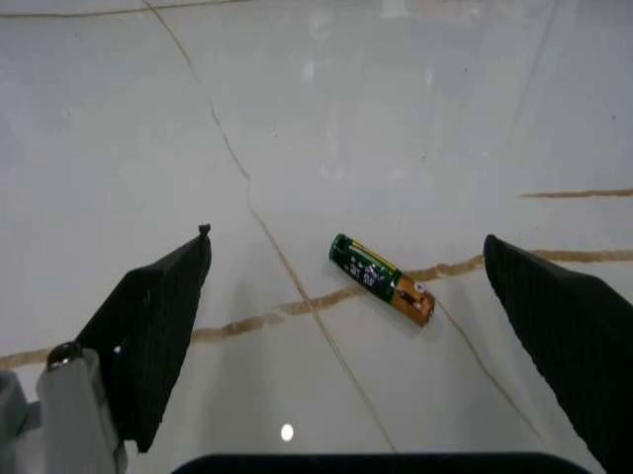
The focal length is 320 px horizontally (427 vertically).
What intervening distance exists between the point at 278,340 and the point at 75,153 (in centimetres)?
16.6

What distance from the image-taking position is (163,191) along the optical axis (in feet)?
0.574

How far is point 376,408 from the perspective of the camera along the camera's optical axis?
11.0 cm

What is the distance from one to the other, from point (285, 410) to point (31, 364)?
0.335 feet

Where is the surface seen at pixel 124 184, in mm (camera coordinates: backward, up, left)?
(-180, 22, 105)

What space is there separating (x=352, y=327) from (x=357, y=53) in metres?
0.182

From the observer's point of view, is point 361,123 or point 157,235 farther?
point 361,123

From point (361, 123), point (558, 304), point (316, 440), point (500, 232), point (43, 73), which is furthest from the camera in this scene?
point (43, 73)

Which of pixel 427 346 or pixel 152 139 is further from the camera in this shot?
pixel 152 139

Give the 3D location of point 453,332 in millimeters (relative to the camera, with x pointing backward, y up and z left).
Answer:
(-123, -28, -55)

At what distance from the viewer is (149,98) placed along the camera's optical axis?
0.748 feet

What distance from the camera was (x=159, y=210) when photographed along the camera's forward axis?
167mm

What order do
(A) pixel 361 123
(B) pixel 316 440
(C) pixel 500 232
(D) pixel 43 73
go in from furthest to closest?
(D) pixel 43 73
(A) pixel 361 123
(C) pixel 500 232
(B) pixel 316 440

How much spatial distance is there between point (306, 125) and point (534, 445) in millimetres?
162

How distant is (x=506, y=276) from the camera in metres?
0.105

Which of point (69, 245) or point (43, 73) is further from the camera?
point (43, 73)

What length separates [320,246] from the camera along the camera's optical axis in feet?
0.490

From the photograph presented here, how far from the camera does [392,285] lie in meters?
0.128

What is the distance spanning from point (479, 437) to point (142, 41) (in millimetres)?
322

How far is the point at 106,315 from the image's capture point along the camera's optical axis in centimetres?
7.6

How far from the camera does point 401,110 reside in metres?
0.206

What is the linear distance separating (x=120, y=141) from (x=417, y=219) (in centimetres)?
18.3

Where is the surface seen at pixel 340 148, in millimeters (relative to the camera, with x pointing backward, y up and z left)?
(-187, 39, -17)
